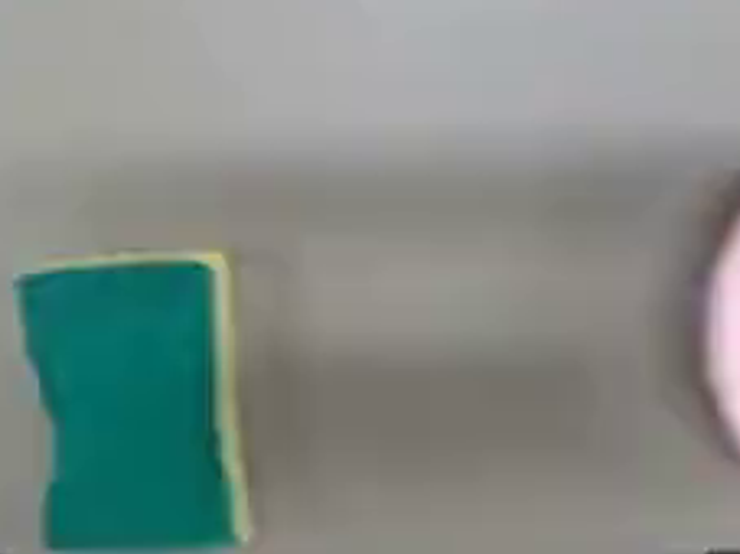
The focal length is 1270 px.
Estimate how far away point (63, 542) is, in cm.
44.1
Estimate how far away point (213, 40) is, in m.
0.440
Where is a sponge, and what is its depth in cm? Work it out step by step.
Pixel: (132, 402)
Edge pixels: (121, 255), (143, 551)
Size in the image = √((143 - 121)² + (551 - 255)²) = 297 px
True size ≈ 10.5 cm
Distance from the camera = focal length · true size / size in the image = 1270 · 10.5 / 297 = 44.9 cm
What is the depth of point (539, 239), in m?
0.445
